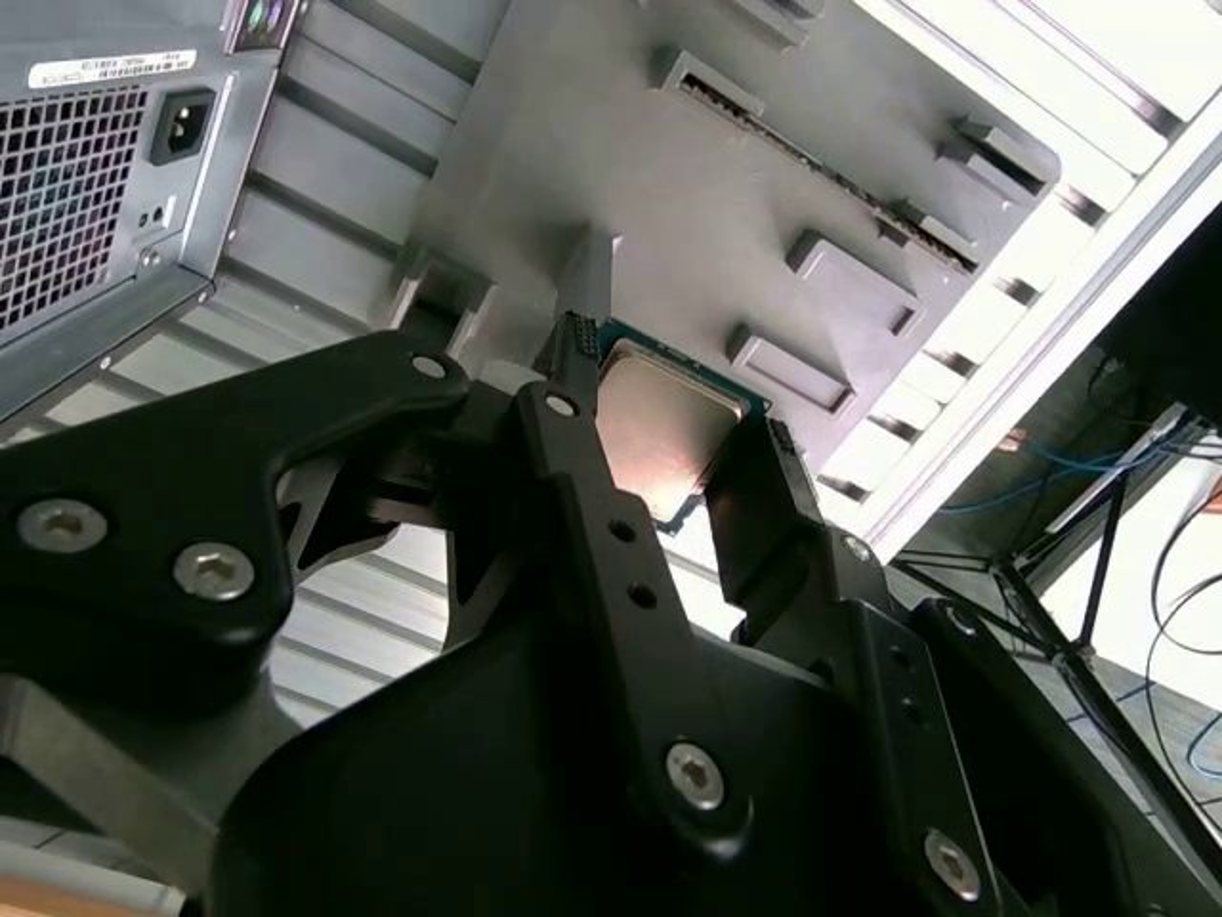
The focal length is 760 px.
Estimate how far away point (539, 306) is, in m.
0.325
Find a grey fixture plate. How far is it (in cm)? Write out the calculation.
Location: (566, 142)
Endpoints: (460, 122), (976, 276)
Span in pixels = √((976 - 460)² + (276 - 122)²) = 538 px
Actual span ≈ 20.9 cm
Distance from the camera = focal length · actual span / span in pixels = 760 · 20.9 / 538 = 29.5 cm
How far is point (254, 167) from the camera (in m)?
0.302
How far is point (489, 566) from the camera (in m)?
0.106
